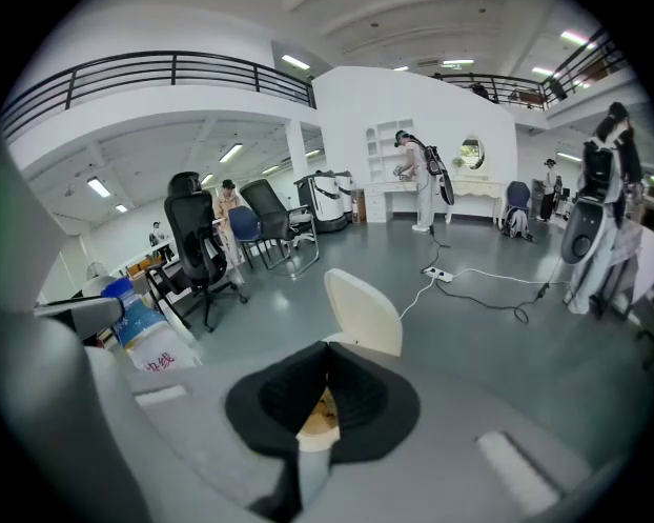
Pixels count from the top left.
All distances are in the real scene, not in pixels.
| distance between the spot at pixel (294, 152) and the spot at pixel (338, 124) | 1.21 m |
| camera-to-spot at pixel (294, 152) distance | 2.92 m |
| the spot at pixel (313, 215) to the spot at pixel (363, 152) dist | 1.80 m |
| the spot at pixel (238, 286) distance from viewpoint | 1.66 m |
